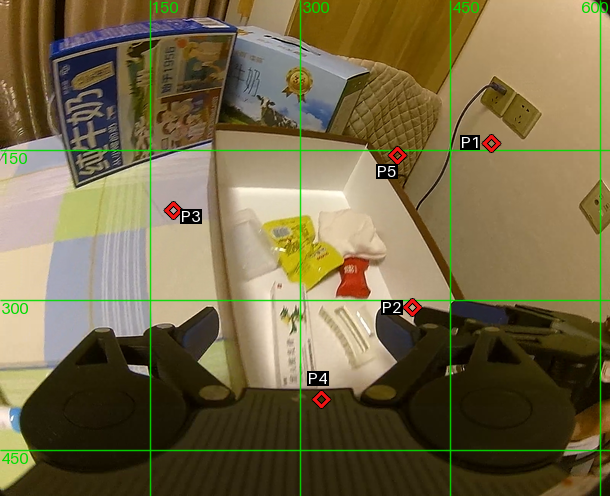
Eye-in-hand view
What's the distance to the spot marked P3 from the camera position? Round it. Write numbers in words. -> Fifteen inches.
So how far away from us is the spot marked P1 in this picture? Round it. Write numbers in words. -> Twenty-four inches.
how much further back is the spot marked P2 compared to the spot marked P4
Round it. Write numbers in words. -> Twelve inches.
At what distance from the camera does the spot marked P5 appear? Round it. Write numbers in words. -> Thirty inches.
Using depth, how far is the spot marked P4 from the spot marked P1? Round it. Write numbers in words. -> Thirty-two inches.
